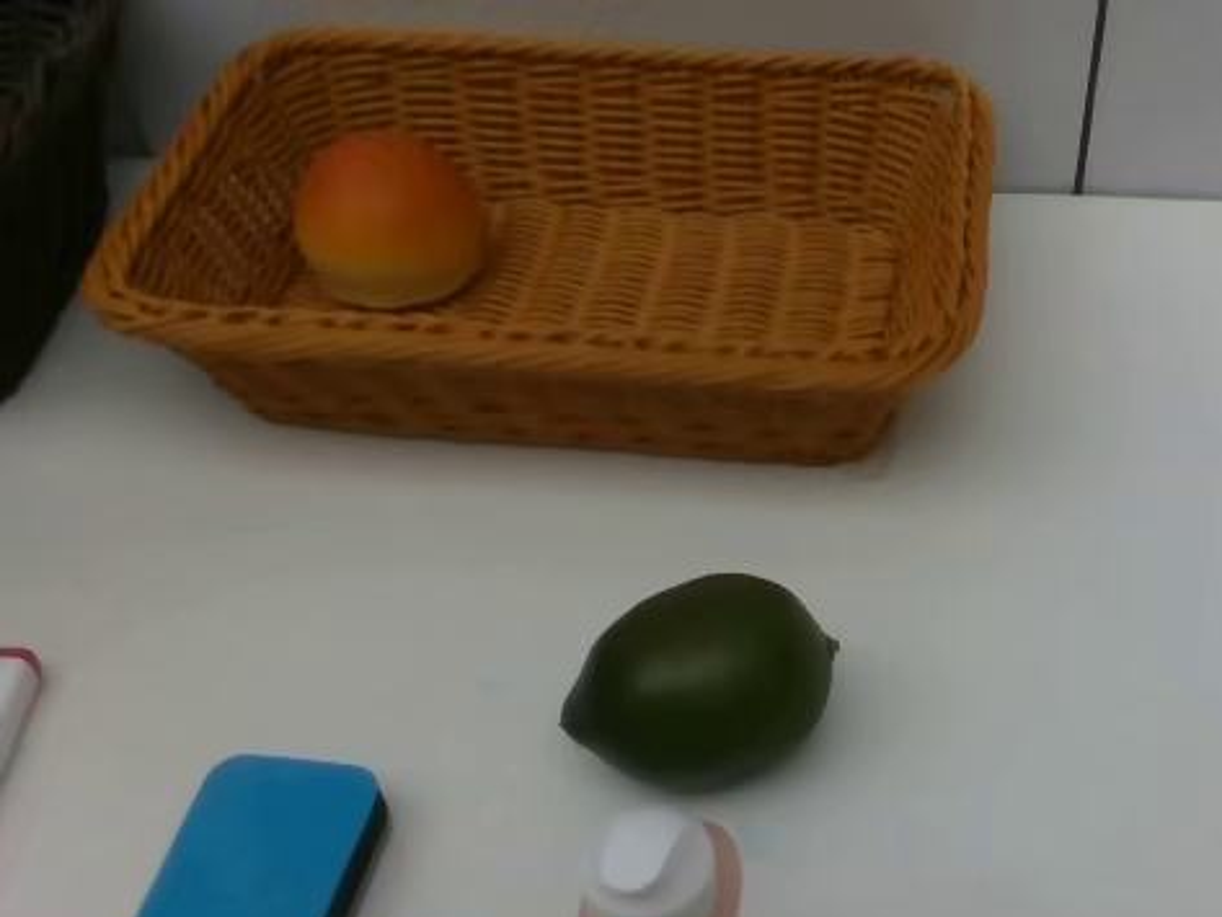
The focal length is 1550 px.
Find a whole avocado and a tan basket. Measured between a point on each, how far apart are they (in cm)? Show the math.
Whole avocado: at (704, 685), depth ≈ 42.0 cm
Tan basket: at (737, 259), depth ≈ 60.3 cm
Gap across the image ≈ 15.8 cm
Depth gap = 60.3 - 42.0 = 18.3 cm
Straight-line distance = sqrt(gap across the image^2 + depth gap^2) = sqrt(15.8^2 + 18.3^2) = 24.2 cm
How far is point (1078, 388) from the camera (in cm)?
56.0
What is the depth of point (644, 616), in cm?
43.6
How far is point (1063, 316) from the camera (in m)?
0.585
